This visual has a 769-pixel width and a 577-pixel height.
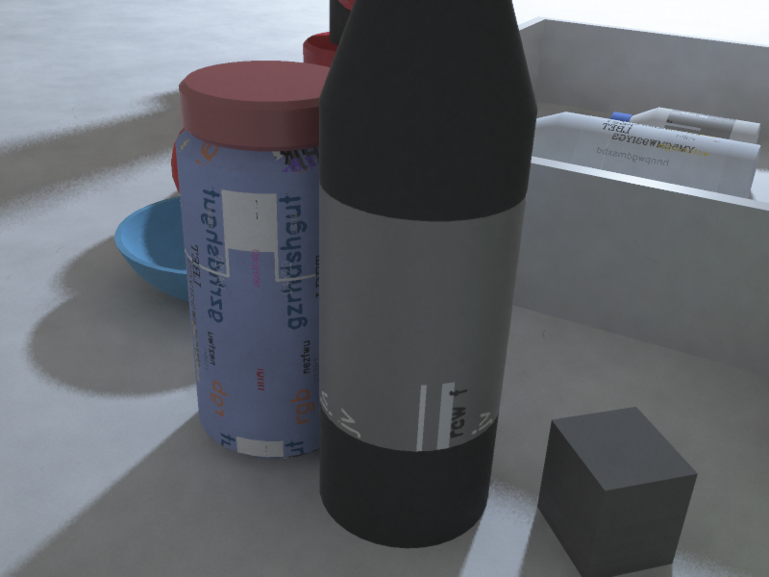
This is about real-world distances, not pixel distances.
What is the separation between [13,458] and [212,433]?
7.2 centimetres

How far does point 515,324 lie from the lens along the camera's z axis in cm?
39.3

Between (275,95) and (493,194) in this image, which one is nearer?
(493,194)

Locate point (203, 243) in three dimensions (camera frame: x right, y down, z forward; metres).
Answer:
(-0.058, -0.014, 0.259)

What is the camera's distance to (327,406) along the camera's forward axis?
256 millimetres

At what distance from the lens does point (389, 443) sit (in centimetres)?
24.4

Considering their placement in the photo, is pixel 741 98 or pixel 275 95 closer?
pixel 275 95

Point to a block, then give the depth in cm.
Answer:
[614, 492], 23.8 cm

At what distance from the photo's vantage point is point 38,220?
479 millimetres

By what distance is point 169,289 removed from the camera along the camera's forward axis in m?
0.375

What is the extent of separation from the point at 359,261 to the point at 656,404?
0.177 metres

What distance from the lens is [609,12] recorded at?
1222 mm

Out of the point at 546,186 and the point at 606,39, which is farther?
the point at 606,39

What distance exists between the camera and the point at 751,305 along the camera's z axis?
13.86 inches

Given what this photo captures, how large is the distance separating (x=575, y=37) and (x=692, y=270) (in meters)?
0.408

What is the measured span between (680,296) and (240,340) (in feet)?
0.672

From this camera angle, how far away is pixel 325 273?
236 mm

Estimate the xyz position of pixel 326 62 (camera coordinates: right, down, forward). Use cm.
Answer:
(-5.4, -20.9, 75.6)
